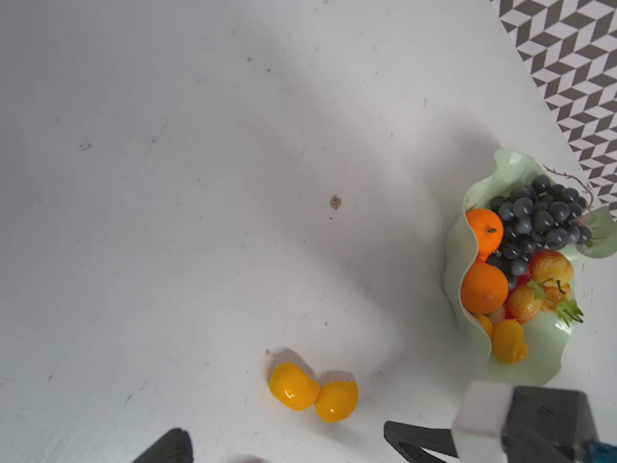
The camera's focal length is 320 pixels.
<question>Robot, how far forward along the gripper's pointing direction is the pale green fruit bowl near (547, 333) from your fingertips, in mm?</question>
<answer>Looking down the gripper's axis, the fingertips are behind the pale green fruit bowl near (547, 333) by 229 millimetres.</answer>
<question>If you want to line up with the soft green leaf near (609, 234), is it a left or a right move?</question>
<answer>To reach the soft green leaf near (609, 234), the hand has to go right.</answer>
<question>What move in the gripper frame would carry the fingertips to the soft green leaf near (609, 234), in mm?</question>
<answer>The fingertips will meet the soft green leaf near (609, 234) after a gripper-frame move of 292 millimetres right, 52 millimetres down and 252 millimetres forward.</answer>
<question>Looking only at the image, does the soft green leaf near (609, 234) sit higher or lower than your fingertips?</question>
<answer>In the image, the soft green leaf near (609, 234) appears higher than the fingertips.</answer>
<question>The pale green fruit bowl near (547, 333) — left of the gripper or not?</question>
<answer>no</answer>
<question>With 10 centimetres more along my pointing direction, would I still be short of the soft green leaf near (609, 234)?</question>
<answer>yes</answer>
